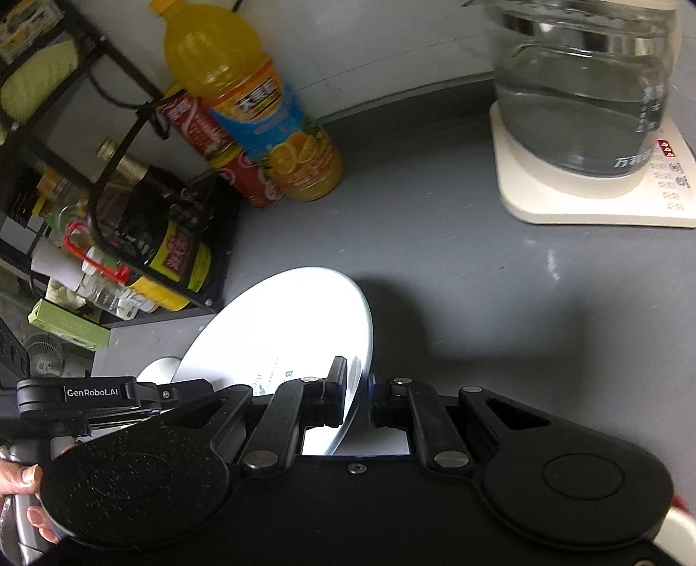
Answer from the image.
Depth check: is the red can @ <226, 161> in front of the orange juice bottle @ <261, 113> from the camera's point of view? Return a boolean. False
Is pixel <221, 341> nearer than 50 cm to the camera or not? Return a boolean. True
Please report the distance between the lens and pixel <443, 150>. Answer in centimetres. 30.5 cm
